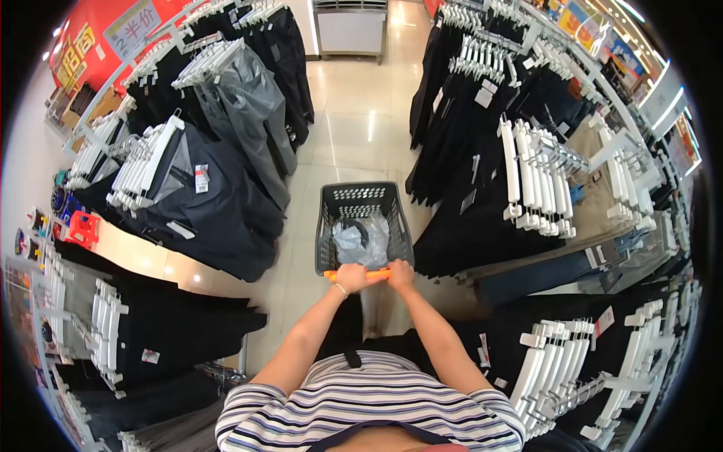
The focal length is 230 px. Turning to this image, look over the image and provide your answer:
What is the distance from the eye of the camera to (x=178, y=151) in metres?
0.519

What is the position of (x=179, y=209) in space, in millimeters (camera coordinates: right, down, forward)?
(-530, -52, 551)

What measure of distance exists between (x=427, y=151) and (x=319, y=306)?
3.342ft

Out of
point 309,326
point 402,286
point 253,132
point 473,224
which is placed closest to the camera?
point 309,326

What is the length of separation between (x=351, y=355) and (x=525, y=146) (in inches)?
26.58

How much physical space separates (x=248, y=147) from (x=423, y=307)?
1.062 m

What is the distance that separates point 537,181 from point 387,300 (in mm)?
1241

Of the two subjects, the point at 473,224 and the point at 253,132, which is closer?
the point at 473,224

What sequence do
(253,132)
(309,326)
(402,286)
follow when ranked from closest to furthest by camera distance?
(309,326) < (402,286) < (253,132)

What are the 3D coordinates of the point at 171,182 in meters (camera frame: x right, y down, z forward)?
(-0.560, -0.134, 0.531)

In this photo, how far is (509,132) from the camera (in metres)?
0.442

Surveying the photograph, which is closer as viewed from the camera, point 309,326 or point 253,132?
point 309,326

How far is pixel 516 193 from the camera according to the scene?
416 mm

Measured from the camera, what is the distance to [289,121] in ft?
5.296

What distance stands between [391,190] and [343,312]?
633mm

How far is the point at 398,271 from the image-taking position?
62.2 cm

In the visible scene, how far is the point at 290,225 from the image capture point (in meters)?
1.628

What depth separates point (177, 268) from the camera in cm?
154.7

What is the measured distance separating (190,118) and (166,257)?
153.1cm

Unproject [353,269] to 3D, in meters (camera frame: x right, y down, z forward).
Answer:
(-0.008, 0.117, 0.620)

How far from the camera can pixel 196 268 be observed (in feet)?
5.278

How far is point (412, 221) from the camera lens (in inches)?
62.80

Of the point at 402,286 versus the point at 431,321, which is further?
the point at 402,286
